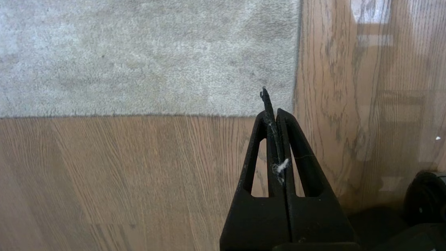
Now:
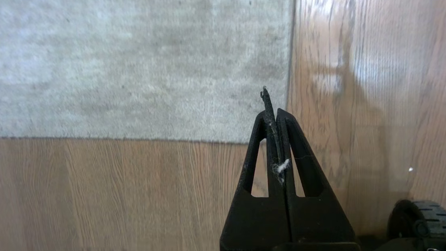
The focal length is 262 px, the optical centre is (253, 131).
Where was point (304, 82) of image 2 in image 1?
[317, 41]
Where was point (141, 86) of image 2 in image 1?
[123, 55]
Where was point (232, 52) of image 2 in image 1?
[228, 6]
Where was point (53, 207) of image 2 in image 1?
[54, 186]
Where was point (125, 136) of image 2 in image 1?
[114, 112]
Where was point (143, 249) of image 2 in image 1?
[150, 223]
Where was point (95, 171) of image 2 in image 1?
[89, 150]
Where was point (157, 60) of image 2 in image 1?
[138, 21]
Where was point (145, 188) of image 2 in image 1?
[144, 165]
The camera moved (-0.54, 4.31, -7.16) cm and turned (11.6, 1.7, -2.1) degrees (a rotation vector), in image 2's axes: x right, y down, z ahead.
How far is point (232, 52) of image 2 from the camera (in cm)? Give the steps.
Match in image 1: (228, 6)
Lens distortion: small
With the camera's turn undone = (228, 6) rotated by (-11.6, -1.7, 2.1) degrees = (226, 65)
Parallax in y = 65 - 52 = 13 px
Pixels from centre = 65 - 131 = -66 px
Depth = (focal length × move down - pixels from centre × move ahead) / parallax = (262 × 4.31 - (-66) × (-7.16)) / 13 = (1129.22 - 472.56) / 13 = 656.66 / 13 = 50.5 cm
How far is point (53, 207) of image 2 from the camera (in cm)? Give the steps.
Match in image 1: (54, 186)
Lens distortion: small
With the camera's turn undone = (54, 186) rotated by (-11.6, -1.7, 2.1) degrees = (25, 238)
Parallax in y = 238 - 207 = 31 px
Pixels from centre = 238 - 131 = 107 px
Depth = (focal length × move down - pixels from centre × move ahead) / parallax = (262 × 4.31 - 107 × (-7.16)) / 31 = (1129.22 - (-766.12)) / 31 = 1895.34 / 31 = 61.1 cm
